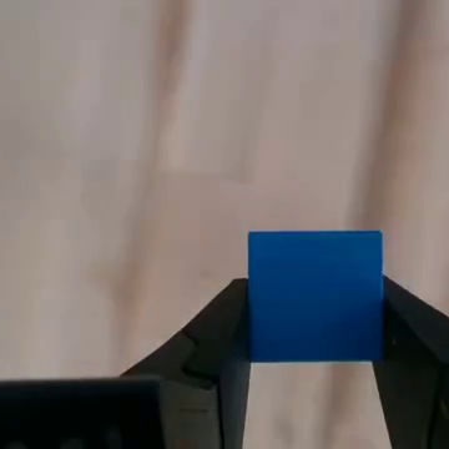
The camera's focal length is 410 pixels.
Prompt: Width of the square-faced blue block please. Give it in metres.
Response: 0.030 m

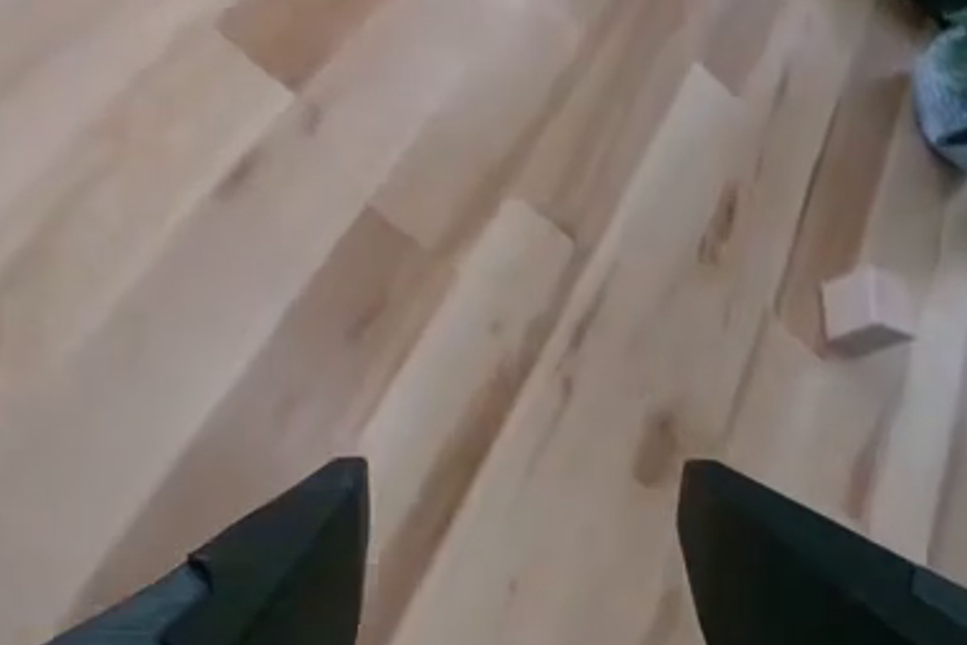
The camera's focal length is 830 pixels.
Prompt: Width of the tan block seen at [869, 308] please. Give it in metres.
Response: 0.039 m

